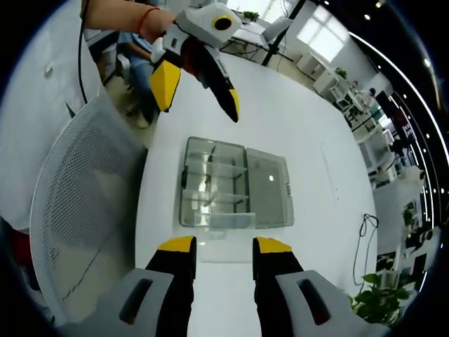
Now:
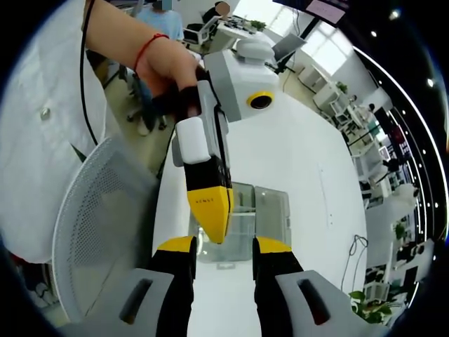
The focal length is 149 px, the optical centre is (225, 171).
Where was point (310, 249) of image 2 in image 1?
[316, 224]
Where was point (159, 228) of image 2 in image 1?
[144, 195]
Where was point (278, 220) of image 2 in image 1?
[277, 187]
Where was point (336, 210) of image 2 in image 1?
[342, 186]
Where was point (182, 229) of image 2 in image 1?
[168, 195]
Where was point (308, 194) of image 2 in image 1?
[309, 165]
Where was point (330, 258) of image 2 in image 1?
[340, 236]
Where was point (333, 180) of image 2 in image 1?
[336, 154]
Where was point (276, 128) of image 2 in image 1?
[269, 101]
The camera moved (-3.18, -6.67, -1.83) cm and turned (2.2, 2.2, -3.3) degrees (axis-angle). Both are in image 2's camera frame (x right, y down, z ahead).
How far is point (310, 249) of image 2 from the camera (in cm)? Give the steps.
Same point in image 1: (316, 224)
Lens distortion: too large to triangulate
Depth ≈ 36.3 cm
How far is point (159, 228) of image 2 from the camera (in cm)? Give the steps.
Same point in image 1: (144, 195)
Lens distortion: too large to triangulate
Depth ≈ 25.3 cm
